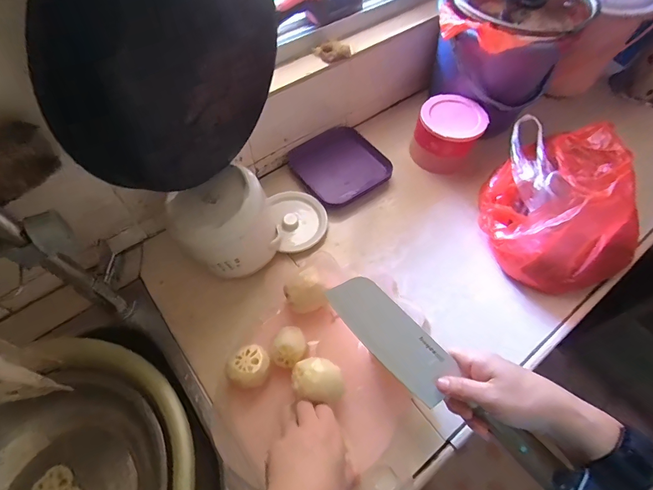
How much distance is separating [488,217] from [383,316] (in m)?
0.274

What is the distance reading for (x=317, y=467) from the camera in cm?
32.2

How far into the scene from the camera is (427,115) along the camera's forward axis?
0.597 metres

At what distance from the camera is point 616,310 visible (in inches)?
42.25

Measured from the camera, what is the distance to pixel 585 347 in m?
1.235

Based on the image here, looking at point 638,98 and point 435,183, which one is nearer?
point 435,183

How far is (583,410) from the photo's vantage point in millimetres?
323

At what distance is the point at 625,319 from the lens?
3.557 feet

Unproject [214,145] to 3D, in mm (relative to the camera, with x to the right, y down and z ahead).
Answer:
(-120, -107, 393)

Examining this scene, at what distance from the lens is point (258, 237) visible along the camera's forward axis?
483 millimetres

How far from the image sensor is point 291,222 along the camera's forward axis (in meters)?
0.579

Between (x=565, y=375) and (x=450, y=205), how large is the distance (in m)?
1.127

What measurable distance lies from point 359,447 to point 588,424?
0.229 metres

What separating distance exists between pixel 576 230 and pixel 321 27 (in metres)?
0.469

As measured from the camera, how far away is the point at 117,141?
1.001 feet

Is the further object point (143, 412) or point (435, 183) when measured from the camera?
point (435, 183)

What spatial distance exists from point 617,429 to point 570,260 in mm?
239

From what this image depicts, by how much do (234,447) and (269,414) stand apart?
0.051 meters

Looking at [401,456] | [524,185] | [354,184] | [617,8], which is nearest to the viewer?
[401,456]

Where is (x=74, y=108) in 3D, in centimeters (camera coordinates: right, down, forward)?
(-19.2, -10.4, 27.8)

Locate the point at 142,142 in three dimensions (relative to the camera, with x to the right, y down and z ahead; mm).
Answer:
(-158, -88, 314)

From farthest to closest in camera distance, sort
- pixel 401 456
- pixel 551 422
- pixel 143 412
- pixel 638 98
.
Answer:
pixel 638 98
pixel 143 412
pixel 401 456
pixel 551 422

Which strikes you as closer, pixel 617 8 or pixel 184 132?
pixel 184 132
